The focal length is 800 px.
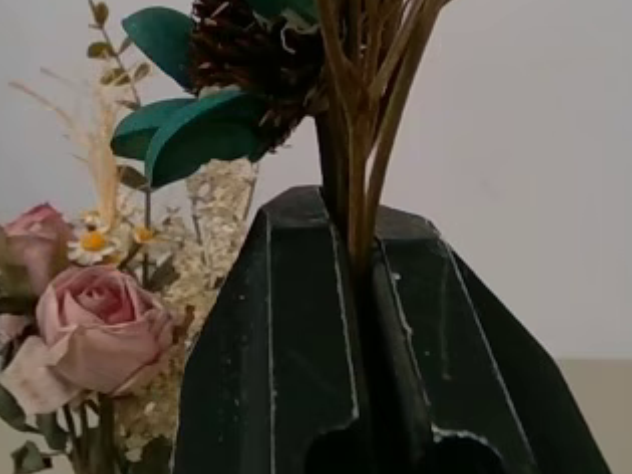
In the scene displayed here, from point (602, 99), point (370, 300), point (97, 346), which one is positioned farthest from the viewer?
point (602, 99)

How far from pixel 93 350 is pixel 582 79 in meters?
0.490

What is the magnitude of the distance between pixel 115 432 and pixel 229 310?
232 millimetres

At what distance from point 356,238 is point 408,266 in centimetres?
1.1

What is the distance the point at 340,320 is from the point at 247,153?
31 millimetres

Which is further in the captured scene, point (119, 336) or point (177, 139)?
point (119, 336)

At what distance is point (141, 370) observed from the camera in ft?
0.906

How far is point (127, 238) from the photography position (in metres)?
0.307

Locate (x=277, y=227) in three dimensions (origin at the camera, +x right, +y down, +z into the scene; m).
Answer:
(-0.004, -0.001, 0.083)

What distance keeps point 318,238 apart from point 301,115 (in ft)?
0.057

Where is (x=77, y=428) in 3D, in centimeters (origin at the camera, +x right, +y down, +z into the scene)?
(-8.8, 7.0, 29.7)

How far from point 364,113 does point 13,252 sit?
23.5cm

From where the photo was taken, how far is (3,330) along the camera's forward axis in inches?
11.80

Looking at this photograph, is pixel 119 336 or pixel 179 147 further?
pixel 119 336

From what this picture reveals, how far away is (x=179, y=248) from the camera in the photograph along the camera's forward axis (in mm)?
309

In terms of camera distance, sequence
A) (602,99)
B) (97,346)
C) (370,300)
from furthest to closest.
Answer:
1. (602,99)
2. (97,346)
3. (370,300)

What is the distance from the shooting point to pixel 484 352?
2.71 inches

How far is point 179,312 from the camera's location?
291 mm

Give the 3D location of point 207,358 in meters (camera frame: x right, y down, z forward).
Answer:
(-0.009, 0.010, 0.070)

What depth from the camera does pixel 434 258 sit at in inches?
3.07

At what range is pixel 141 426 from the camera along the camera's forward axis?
286 mm

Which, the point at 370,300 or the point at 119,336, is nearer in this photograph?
the point at 370,300

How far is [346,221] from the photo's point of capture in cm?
8.5
